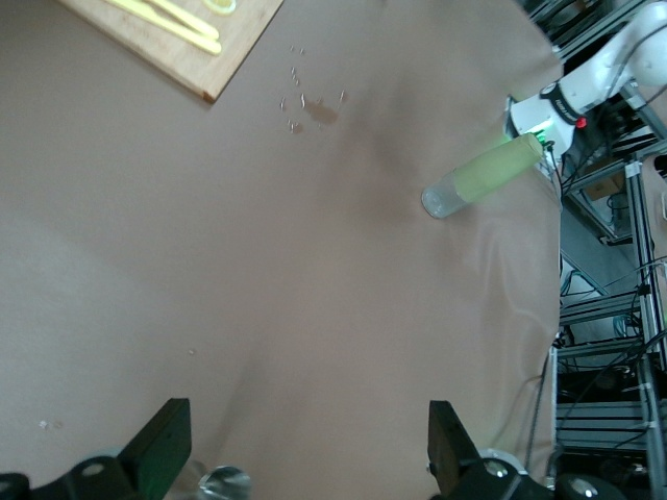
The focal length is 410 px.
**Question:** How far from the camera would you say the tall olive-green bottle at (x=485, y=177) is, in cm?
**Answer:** 69.5 cm

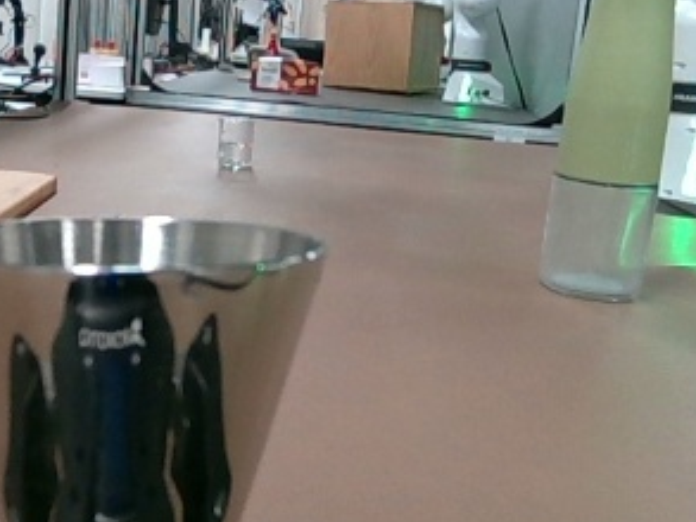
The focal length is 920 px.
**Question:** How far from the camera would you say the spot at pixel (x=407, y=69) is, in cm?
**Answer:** 347.0 cm

